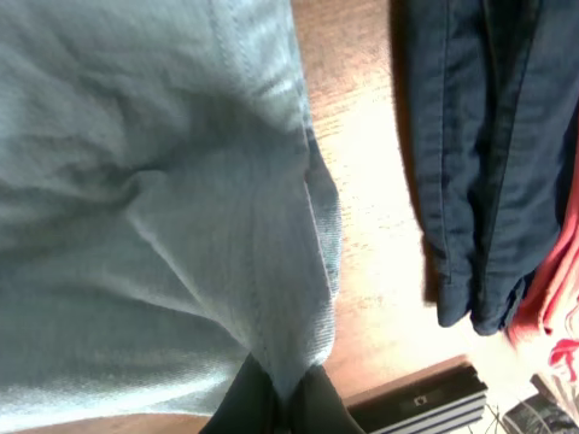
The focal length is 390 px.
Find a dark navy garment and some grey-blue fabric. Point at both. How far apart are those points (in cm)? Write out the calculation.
Dark navy garment: at (498, 52), depth: about 13.2 cm
Grey-blue fabric: at (118, 210), depth: about 14.9 cm
Difference across the image: about 14.6 cm
Depth difference = 14.9 - 13.2 = 1.7 cm
Distance = sqrt(difference across the image^2 + depth difference^2) = sqrt(14.6^2 + 1.7^2) = 14.7 cm
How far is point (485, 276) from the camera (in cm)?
19.4
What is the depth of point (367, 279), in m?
0.21
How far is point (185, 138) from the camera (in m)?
0.14
